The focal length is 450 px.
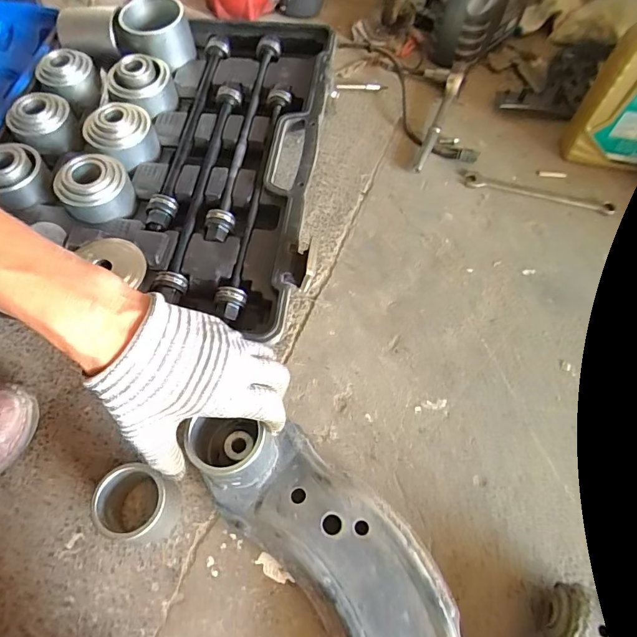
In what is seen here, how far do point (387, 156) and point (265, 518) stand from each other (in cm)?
47.8

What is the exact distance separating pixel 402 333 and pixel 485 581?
240 millimetres

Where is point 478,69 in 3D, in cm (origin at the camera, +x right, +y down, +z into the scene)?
(25.0, -38.8, 70.0)

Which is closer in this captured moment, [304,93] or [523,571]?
[523,571]

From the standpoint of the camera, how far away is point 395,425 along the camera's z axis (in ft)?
1.452

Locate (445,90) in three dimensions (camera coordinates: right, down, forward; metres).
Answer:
(0.185, -0.331, 0.650)

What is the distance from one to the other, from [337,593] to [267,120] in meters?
0.524

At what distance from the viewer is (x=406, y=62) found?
2.332 feet

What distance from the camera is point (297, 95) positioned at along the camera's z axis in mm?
600

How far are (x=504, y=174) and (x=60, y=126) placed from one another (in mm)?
570

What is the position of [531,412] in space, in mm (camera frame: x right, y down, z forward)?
(215, 95, 453)

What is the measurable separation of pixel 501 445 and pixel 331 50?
1.780 ft

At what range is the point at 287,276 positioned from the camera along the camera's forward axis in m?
0.464

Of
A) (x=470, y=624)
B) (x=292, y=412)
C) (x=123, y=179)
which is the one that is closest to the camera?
(x=470, y=624)

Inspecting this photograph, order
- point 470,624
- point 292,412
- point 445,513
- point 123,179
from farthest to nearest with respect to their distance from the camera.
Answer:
point 123,179 → point 292,412 → point 445,513 → point 470,624

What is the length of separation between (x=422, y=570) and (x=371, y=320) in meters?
0.246

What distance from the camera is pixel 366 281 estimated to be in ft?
1.712

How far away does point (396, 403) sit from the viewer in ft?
1.490

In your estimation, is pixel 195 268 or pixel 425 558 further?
pixel 195 268

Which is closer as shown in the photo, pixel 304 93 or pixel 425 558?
pixel 425 558

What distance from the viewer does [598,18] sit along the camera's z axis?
2.312 ft

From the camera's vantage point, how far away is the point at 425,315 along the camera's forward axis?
0.502 metres

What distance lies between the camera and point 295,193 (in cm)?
51.0
